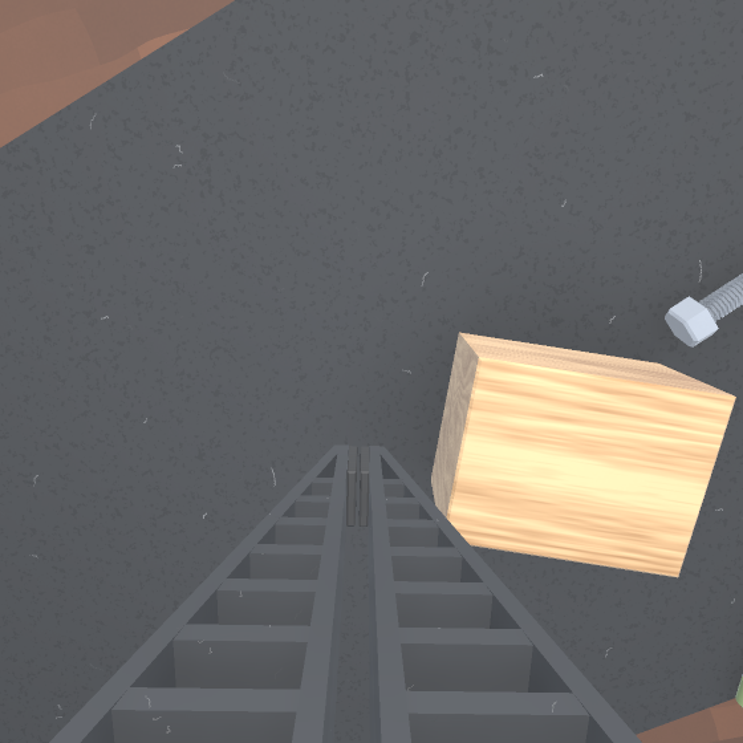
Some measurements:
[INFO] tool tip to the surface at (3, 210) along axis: 1.5 inches
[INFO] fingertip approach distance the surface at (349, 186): 1.3 inches
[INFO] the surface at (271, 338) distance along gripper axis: 1.4 inches
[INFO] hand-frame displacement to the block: 2.2 inches to the right, 0.3 inches up, 0.4 inches back
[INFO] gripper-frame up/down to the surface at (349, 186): 3.1 inches up
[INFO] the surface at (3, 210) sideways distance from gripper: 4.4 inches to the left
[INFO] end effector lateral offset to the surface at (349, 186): 0.1 inches to the left
